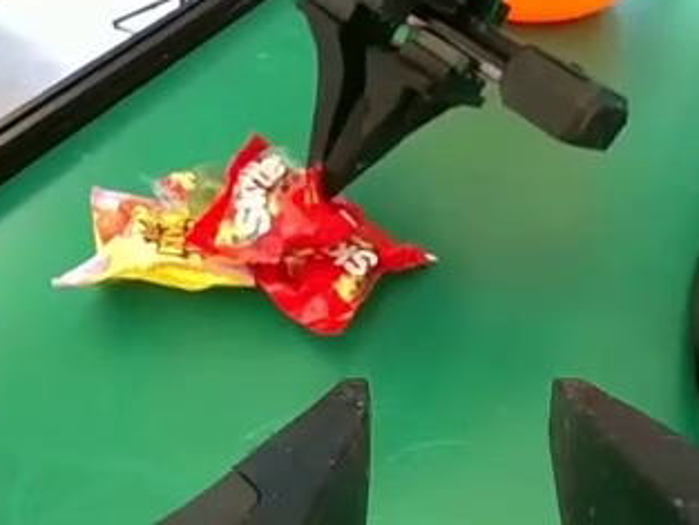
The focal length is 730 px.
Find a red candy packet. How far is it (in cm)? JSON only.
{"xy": [271, 215], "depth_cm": 28.5}
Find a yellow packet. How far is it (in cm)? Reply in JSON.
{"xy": [137, 226], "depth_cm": 29.7}
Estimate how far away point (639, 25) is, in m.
0.459
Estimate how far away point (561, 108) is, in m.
0.231
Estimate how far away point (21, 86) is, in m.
1.968
